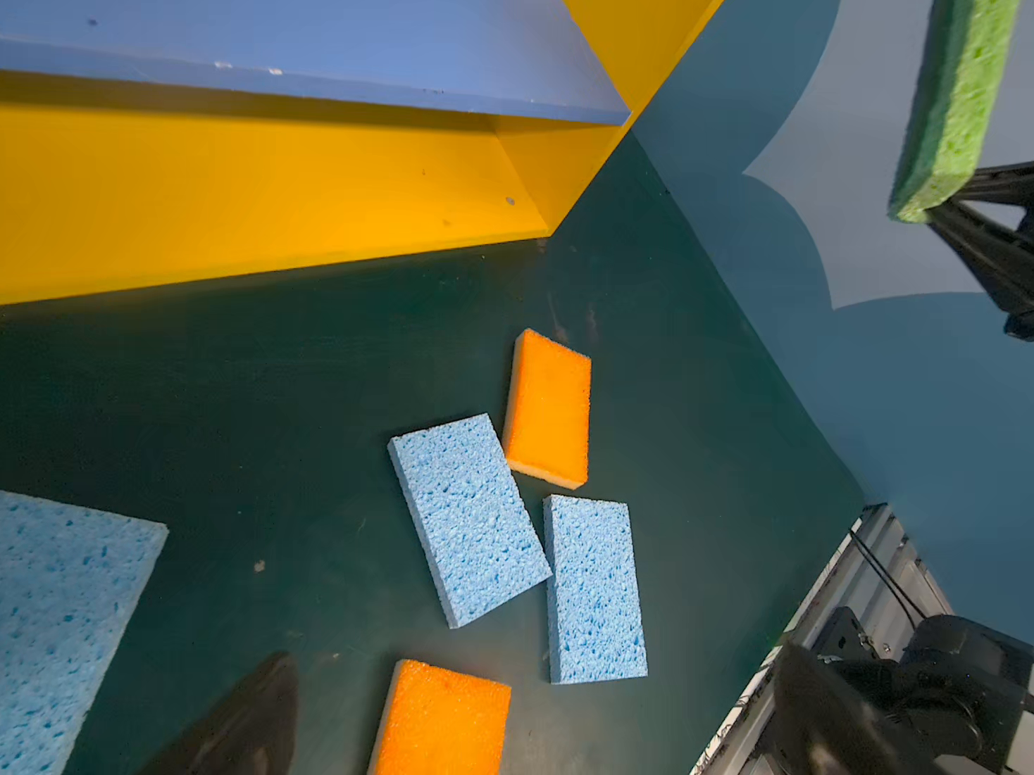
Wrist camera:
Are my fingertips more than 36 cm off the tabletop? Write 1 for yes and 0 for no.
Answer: 0
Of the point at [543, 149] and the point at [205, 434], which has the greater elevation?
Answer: point at [543, 149]
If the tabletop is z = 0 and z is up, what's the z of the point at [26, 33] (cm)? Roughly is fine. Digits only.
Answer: 14
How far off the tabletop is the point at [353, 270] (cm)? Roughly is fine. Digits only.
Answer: 0
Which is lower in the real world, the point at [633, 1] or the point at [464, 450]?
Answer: point at [464, 450]
